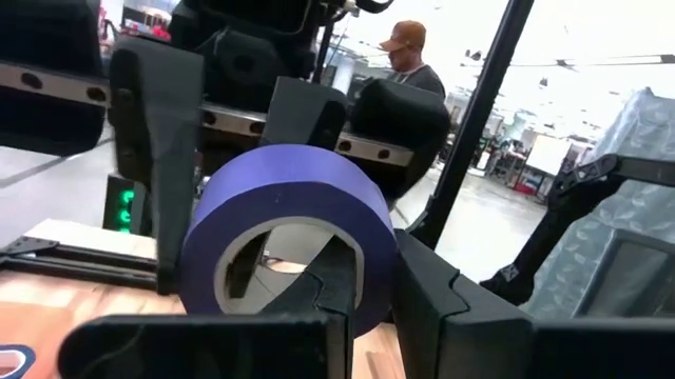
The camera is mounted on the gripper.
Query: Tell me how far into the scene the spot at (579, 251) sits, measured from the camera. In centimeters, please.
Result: 141.9 centimeters
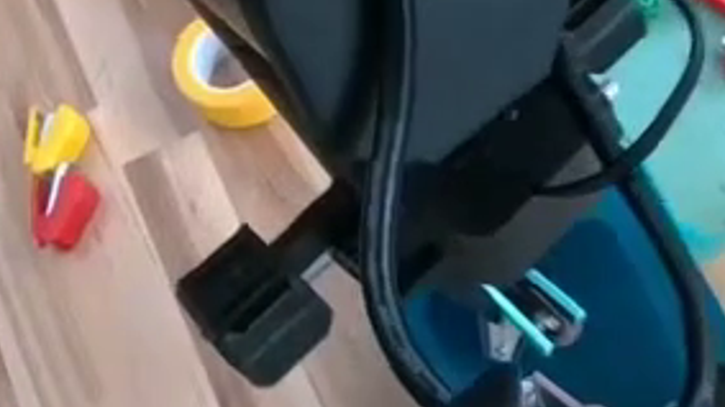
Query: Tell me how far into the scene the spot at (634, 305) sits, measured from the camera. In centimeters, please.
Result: 39.5 centimeters
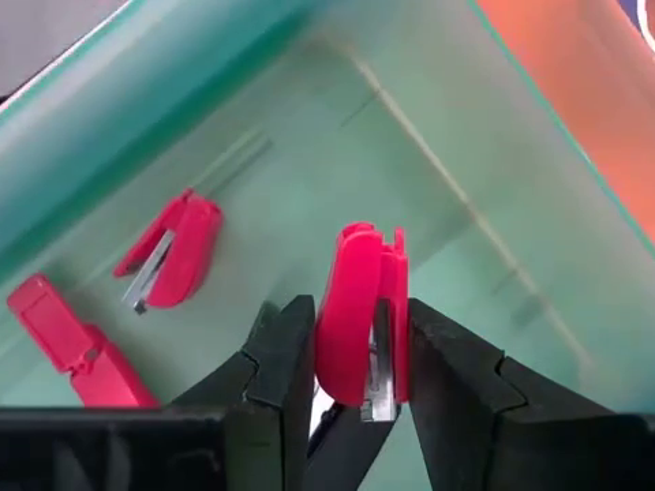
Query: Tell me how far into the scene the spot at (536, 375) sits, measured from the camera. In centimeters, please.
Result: 6.9 centimeters
